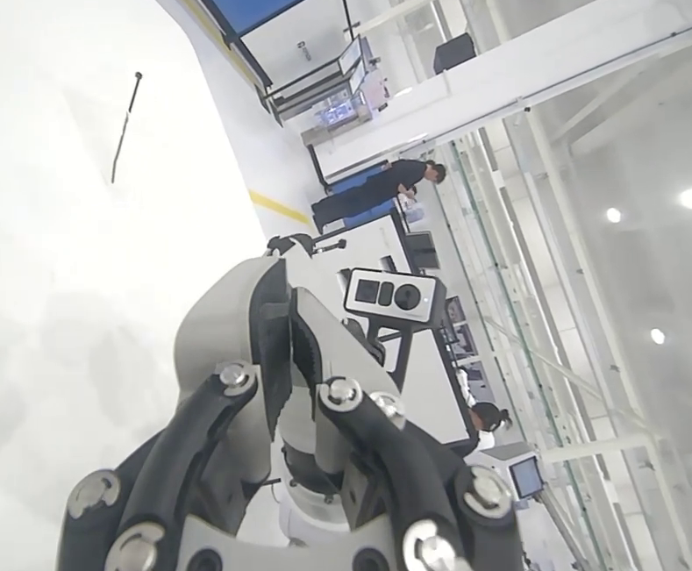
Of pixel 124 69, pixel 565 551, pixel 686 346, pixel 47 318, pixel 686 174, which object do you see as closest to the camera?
pixel 47 318

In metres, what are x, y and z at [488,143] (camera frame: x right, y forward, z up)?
(1.626, 4.930, 1.660)

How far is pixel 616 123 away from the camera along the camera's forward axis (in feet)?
12.375

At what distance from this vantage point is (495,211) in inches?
196.54

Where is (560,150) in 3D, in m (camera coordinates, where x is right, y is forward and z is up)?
(2.173, 4.445, 1.393)

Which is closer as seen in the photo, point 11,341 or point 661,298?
point 11,341

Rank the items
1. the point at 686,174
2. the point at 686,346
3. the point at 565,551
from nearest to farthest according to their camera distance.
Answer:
the point at 686,174 → the point at 686,346 → the point at 565,551

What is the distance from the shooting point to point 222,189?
0.527 m

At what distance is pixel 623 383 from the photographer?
460.6 cm

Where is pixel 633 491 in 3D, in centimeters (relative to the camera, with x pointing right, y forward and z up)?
(306.1, 469.5, -221.6)

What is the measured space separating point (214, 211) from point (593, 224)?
473.4cm

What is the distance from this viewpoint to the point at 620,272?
426.2cm

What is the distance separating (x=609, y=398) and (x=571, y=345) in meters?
0.649

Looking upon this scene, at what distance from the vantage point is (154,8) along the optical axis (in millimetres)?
484

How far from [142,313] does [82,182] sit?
0.107 m

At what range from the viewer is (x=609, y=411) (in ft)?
15.270

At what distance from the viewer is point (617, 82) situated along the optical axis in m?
3.612

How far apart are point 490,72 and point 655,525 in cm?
483.7

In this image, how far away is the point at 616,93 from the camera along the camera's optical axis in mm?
3665

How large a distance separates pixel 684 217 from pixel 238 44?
3728 millimetres

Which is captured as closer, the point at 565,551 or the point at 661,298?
the point at 661,298

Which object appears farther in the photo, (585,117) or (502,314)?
(502,314)

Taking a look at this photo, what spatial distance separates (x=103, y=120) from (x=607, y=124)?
4506mm
